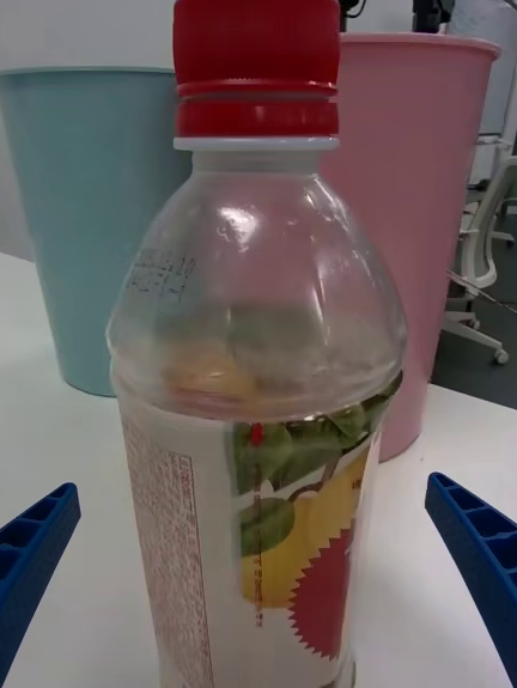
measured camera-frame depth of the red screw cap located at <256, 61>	0.08 metres
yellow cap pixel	Can't see any yellow cap
